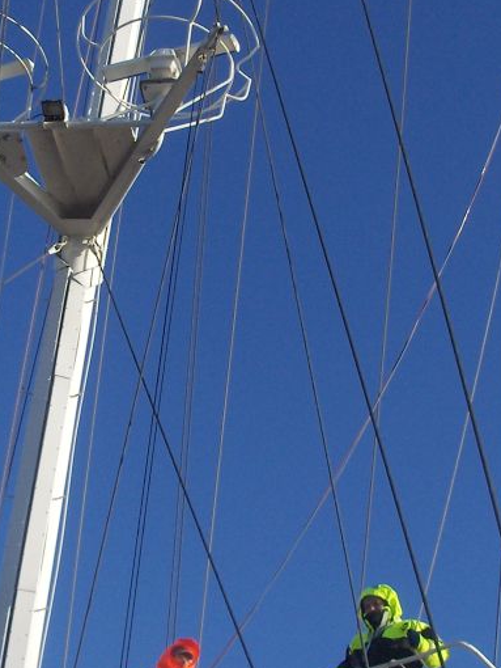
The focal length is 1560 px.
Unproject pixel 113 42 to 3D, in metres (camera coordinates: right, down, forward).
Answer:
(-1.23, -2.61, 13.86)

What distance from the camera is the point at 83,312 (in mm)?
13072

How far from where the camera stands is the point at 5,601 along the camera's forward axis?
11.9 meters

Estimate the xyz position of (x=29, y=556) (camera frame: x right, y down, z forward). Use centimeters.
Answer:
(-168, 168, 1200)

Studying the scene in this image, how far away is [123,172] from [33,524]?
3049mm

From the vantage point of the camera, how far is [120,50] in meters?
13.8

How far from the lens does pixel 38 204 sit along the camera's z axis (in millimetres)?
13341

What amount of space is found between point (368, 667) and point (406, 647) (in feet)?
1.88

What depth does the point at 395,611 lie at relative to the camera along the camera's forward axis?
36.3 ft

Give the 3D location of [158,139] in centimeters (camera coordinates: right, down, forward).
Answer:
(-76, -161, 1283)

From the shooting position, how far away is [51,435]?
12.4 m

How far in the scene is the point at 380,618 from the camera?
11.0 m

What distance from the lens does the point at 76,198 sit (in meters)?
13.4

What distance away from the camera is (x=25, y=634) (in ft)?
38.6
